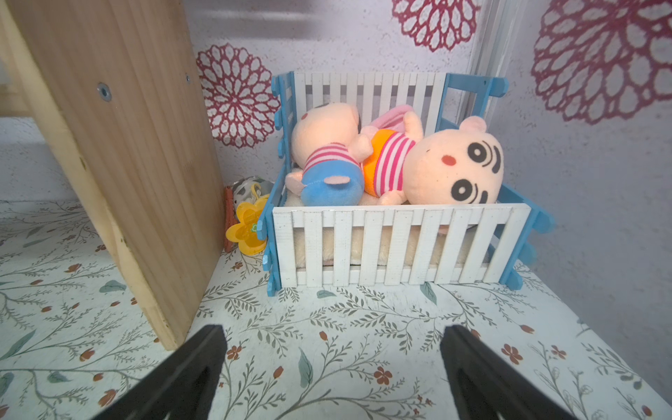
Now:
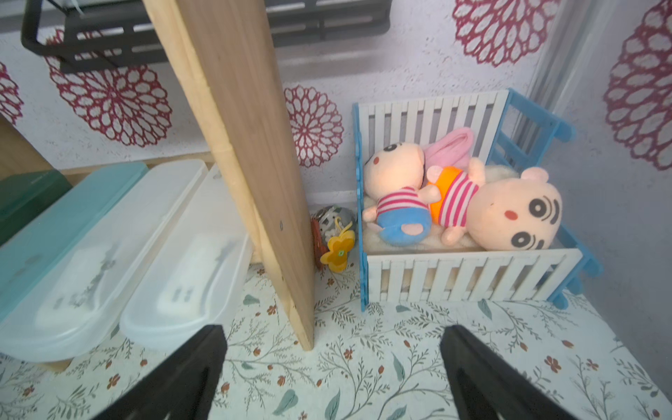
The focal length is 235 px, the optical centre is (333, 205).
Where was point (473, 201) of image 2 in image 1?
[409, 156]
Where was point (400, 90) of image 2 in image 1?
[340, 65]
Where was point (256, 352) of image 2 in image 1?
[86, 355]
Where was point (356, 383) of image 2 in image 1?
[234, 394]
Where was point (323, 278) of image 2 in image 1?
[229, 262]
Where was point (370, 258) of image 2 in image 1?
[276, 209]
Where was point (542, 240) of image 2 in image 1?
[485, 192]
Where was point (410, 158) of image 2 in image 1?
[342, 112]
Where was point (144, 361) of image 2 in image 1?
out of view
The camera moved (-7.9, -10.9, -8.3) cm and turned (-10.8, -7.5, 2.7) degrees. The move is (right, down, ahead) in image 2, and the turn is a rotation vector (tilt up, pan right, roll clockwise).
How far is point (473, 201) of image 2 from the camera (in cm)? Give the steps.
Same point in image 1: (409, 156)
Lens distortion: small
Corrected for the turn = (409, 156) rotated by (10.8, 7.5, -2.7) degrees = (447, 98)
Parallax in y = 98 - 201 = -103 px
Pixels from centre = 98 - 205 = -107 px
Depth = (focal length * move down - pixels from centre * move ahead) / parallax = (235 * (-10.9) - (-107) * (-8.3)) / (-103) = (-2561.5 - 888.1) / (-103) = -3449.6 / (-103) = 33.5 cm
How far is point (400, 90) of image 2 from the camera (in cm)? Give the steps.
Same point in image 1: (340, 65)
Lens distortion: small, but non-square pixels can throw off triangulation
Depth ~ 45.7 cm
